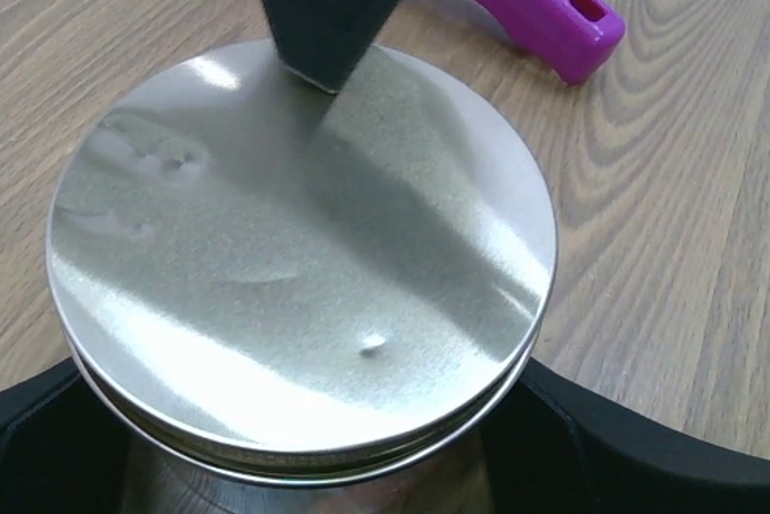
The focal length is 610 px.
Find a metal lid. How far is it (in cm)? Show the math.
Location: (302, 275)
Edge pixels: (47, 255), (555, 255)
Size in the image = 555 − 47 = 508 px
Physical size ≈ 7.7 cm
Depth = focal length × physical size ÷ size in the image = 610 × 7.7 ÷ 508 = 9.2 cm
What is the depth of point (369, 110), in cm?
10.8
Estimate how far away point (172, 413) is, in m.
0.080
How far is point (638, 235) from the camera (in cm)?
18.2
